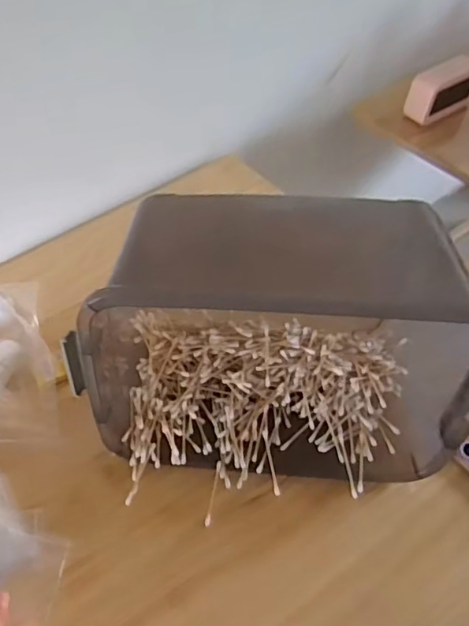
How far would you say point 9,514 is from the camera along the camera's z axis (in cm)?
53.5

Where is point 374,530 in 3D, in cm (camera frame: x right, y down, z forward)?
(14.7, 23.9, 58.6)

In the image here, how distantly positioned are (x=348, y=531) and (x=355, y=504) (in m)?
0.03

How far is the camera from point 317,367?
2.144 ft

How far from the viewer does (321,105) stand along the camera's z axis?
1110mm

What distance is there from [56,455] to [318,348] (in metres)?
0.33

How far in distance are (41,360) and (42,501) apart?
0.625ft

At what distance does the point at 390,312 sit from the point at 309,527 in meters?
0.26

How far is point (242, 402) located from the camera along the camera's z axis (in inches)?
25.25

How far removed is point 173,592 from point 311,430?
235mm

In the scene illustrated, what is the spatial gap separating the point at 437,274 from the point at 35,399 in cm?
44.9

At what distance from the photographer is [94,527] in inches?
21.46

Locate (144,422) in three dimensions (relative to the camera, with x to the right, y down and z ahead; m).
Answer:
(-0.107, 0.131, 0.604)

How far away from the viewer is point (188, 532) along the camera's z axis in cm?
55.4

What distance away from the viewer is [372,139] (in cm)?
111.9

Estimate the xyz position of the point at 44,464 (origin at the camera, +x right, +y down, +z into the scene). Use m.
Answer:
(-0.219, 0.176, 0.577)

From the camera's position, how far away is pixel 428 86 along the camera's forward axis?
42.64 inches

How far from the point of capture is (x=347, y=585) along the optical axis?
0.55 m
